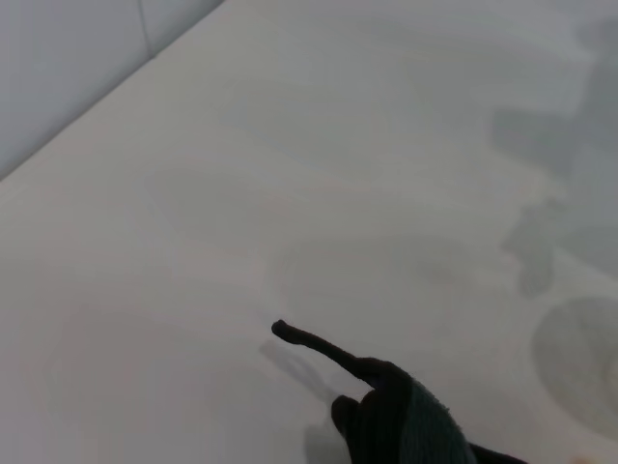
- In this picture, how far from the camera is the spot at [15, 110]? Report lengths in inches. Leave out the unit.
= 13.2
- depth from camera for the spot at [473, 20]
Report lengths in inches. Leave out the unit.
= 18.3
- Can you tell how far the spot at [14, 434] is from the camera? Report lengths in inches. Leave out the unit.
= 9.1
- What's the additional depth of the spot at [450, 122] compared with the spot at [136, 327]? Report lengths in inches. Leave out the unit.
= 4.3
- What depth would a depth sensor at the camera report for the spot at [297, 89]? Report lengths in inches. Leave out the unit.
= 15.6
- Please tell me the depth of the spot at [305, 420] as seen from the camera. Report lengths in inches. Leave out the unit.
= 9.4
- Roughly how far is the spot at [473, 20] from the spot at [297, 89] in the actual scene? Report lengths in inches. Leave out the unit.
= 6.6
